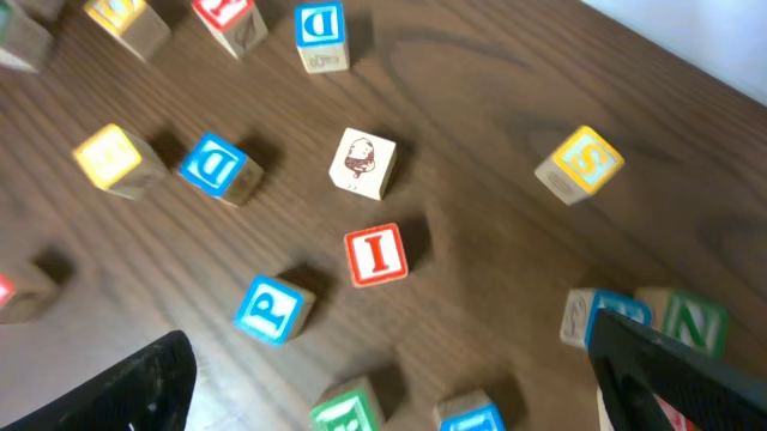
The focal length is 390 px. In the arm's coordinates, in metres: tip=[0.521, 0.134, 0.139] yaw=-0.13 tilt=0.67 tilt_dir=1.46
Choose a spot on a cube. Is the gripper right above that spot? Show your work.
Cube: at (276, 307)
Where the gripper would land: (383, 329)
Gap right in the picture ~ -0.057 m
Gap up in the picture ~ 0.013 m
Picture right, in the arm's axes = (cos(yaw), sin(yaw)) = (cos(-0.13), sin(-0.13)) = (0.992, -0.130)
Picture up, in the arm's axes = (-sin(yaw), cos(yaw)) = (0.130, 0.992)
Move = gap right * picture right + gap up * picture up = -0.057 * (0.992, -0.130) + 0.013 * (0.130, 0.992) = (-0.055, 0.020) m
Target = tip + move = (0.521, 0.134) + (-0.055, 0.020) = (0.466, 0.154) m
Length of the move = sqrt((-0.055)**2 + 0.020**2) = 0.059 m
Lined up (within 0.02 m)? 0.059 >= 0.02, so no
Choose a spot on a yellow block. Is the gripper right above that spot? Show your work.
Yellow block: at (108, 156)
Where the gripper would land: (383, 329)
Gap right in the picture ~ -0.163 m
Gap up in the picture ~ 0.098 m
Picture right, in the arm's axes = (cos(yaw), sin(yaw)) = (cos(-0.13), sin(-0.13)) = (0.992, -0.130)
Picture up, in the arm's axes = (-sin(yaw), cos(yaw)) = (0.130, 0.992)
Move = gap right * picture right + gap up * picture up = -0.163 * (0.992, -0.130) + 0.098 * (0.130, 0.992) = (-0.149, 0.118) m
Target = tip + move = (0.521, 0.134) + (-0.149, 0.118) = (0.372, 0.252) m
Length of the move = sqrt((-0.149)**2 + 0.118**2) = 0.190 m
Lined up (within 0.02 m)? 0.190 >= 0.02, so no
